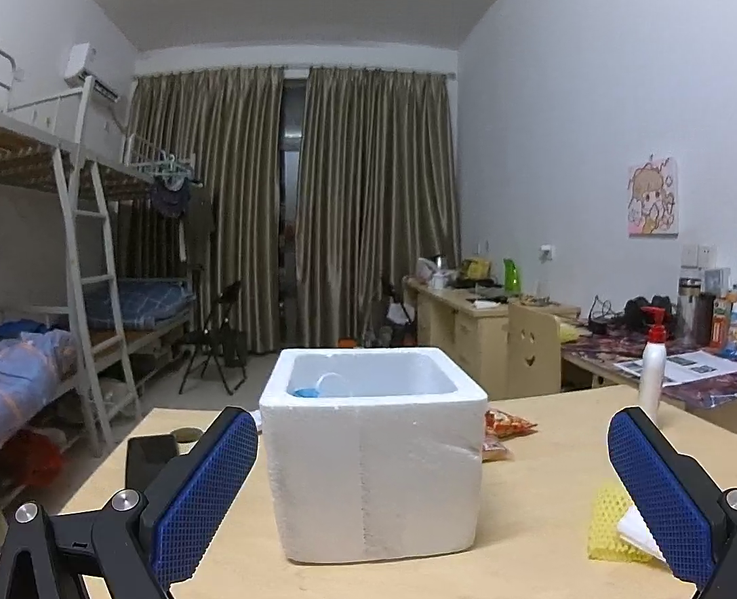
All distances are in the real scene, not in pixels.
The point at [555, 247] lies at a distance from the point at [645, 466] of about 2.32 meters.
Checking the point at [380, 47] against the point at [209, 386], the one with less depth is the point at [209, 386].
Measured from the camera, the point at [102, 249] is 3.35 meters away.
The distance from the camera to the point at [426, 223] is 3.88 meters.
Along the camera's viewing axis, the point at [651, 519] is 0.07 meters out.
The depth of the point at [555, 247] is 2.15 meters.
